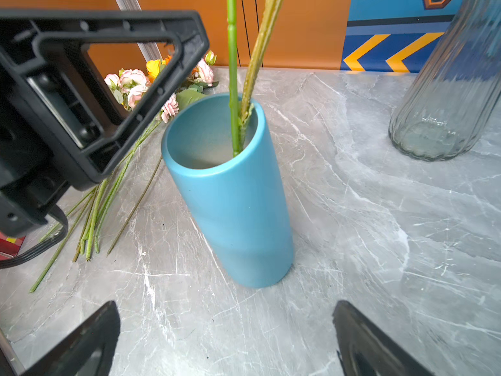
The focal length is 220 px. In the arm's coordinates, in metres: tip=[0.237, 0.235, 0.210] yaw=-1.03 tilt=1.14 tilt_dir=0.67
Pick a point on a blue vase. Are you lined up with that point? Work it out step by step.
Blue vase: pixel (232, 192)
Where the gripper would land, going straight down: (270, 344)
Gap right in the picture ≈ 0.005 m, after correcting for the viewing angle (in raw pixels, the point is left of the landing spot)
Gap up in the picture ≈ 0.061 m
Picture right, in the arm's axes = (cos(yaw), sin(yaw)) = (cos(-1.03), sin(-1.03)) = (0.515, -0.857)
Picture up, in the arm's axes = (-sin(yaw), cos(yaw)) = (0.857, 0.515)
Move = gap right · picture right + gap up · picture up = 0.005 · (0.515, -0.857) + 0.061 · (0.857, 0.515) = (0.055, 0.027) m
Goal = tip + move = (0.237, 0.235) + (0.055, 0.027) = (0.292, 0.262) m
Length of the move = √(0.055² + 0.027²) = 0.061 m
Lined up (within 0.02 m)? 0.061 ≥ 0.02, so no
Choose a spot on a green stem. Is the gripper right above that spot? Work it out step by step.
Green stem: pixel (122, 229)
Where the gripper would land, going straight down: (270, 344)
Gap right in the picture ≈ -0.238 m
Gap up in the picture ≈ 0.165 m
Picture right, in the arm's axes = (cos(yaw), sin(yaw)) = (cos(-1.03), sin(-1.03)) = (0.515, -0.857)
Picture up, in the arm's axes = (-sin(yaw), cos(yaw)) = (0.857, 0.515)
Move = gap right · picture right + gap up · picture up = -0.238 · (0.515, -0.857) + 0.165 · (0.857, 0.515) = (0.019, 0.289) m
Goal = tip + move = (0.237, 0.235) + (0.019, 0.289) = (0.256, 0.524) m
Length of the move = √(0.019² + 0.289²) = 0.290 m
Lined up (within 0.02 m)? 0.290 ≥ 0.02, so no
